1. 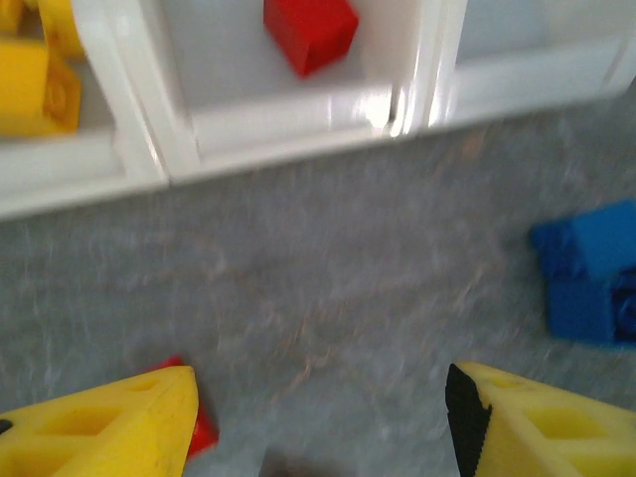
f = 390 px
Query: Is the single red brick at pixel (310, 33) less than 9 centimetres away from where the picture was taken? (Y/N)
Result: N
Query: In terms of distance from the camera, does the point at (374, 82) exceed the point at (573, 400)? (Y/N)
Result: Y
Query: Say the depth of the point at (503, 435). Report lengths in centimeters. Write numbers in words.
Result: seven centimetres
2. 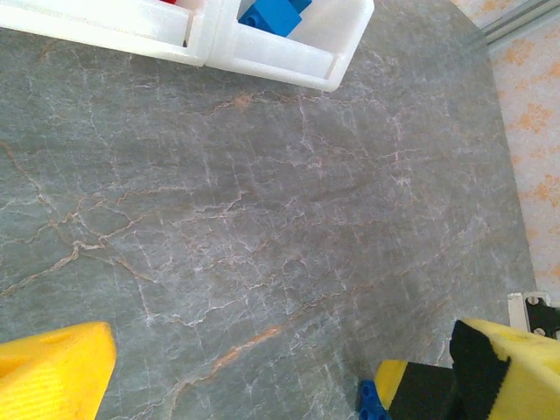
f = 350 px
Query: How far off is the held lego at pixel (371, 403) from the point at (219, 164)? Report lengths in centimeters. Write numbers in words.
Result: twenty-two centimetres
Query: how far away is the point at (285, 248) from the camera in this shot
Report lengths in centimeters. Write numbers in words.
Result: twenty-six centimetres
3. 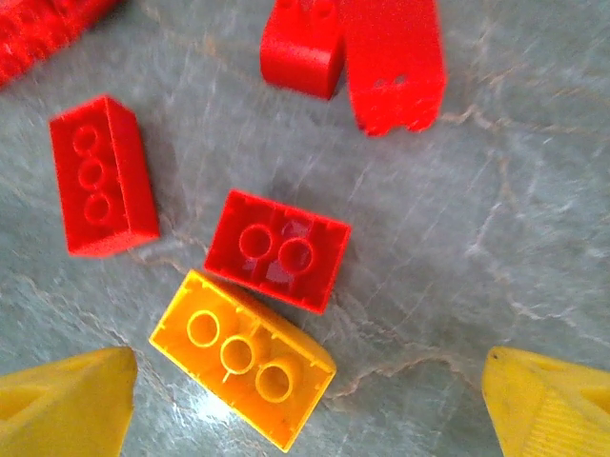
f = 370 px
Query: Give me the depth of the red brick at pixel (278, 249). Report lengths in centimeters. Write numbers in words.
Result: fourteen centimetres
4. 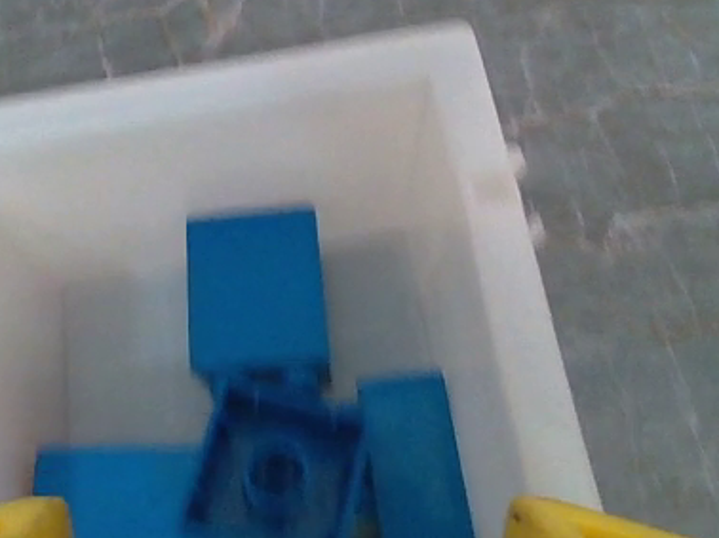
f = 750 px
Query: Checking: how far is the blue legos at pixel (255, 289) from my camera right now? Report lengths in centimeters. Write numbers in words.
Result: seventeen centimetres
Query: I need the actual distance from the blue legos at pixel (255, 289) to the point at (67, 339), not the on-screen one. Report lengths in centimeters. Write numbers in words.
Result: seven centimetres
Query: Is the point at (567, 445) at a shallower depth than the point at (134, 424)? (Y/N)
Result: Y
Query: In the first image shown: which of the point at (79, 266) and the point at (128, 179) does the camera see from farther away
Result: the point at (79, 266)
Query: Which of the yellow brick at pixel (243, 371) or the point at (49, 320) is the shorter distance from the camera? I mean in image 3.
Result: the yellow brick at pixel (243, 371)
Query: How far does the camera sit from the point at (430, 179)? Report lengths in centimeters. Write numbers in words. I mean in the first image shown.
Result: twenty-two centimetres
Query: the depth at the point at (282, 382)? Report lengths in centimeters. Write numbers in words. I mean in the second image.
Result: twenty-three centimetres
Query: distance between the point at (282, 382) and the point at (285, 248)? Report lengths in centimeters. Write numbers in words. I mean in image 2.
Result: nine centimetres
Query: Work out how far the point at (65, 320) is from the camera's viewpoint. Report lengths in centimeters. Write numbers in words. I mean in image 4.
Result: twenty centimetres
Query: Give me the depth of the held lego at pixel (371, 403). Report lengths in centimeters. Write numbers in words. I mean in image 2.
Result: twenty-seven centimetres
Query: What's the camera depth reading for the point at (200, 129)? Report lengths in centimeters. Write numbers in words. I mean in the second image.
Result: twenty-three centimetres
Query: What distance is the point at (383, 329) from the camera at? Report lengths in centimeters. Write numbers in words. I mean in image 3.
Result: fourteen centimetres
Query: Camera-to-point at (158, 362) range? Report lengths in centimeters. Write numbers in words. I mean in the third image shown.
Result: sixteen centimetres
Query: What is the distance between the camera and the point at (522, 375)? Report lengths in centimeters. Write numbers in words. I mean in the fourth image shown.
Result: twelve centimetres
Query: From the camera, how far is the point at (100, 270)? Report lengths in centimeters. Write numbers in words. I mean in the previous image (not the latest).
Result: seventeen centimetres
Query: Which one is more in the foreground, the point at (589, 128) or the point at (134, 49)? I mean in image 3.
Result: the point at (589, 128)
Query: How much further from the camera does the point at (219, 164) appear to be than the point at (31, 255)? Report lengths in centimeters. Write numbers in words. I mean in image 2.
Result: seven centimetres
